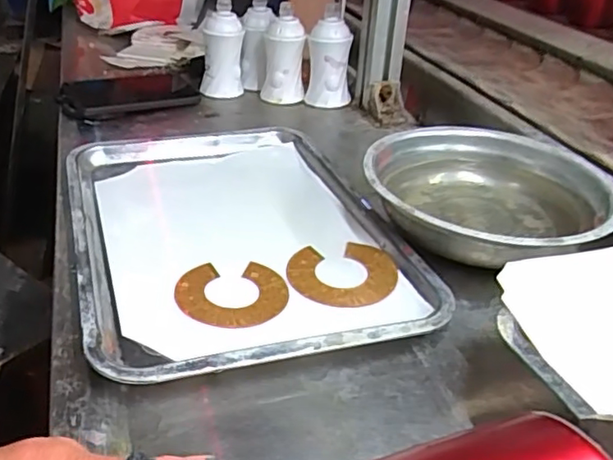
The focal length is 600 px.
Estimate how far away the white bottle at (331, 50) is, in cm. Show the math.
Edges: (331, 4), (327, 109)
Actual span: about 13.6 cm
Span in pixels = sqrt((331 - 327)^2 + (109 - 4)^2) = 105 px
Distance from the camera = focal length * actual span / span in pixels = 600 * 13.6 / 105 = 77.7 cm
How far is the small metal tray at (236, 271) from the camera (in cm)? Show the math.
Edges: (82, 335), (453, 296)
Actual span: about 32.3 cm
Span in pixels = sqrt((453 - 82)^2 + (335 - 296)^2) = 373 px
Distance from the camera = focal length * actual span / span in pixels = 600 * 32.3 / 373 = 52.0 cm
